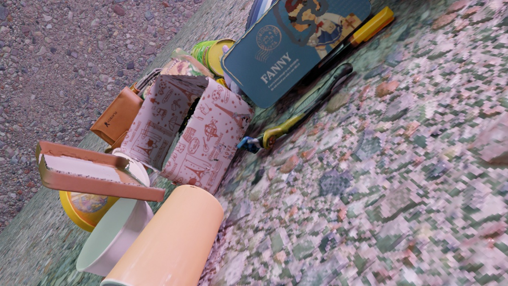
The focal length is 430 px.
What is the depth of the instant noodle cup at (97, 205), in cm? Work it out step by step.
Opposite edges: (69, 218), (139, 162)
True size ≈ 15.6 cm
Size in pixels = √((139 − 69)² + (218 − 162)²) = 90 px
Depth = focal length × true size / size in pixels = 430 × 15.6 / 90 = 74.5 cm
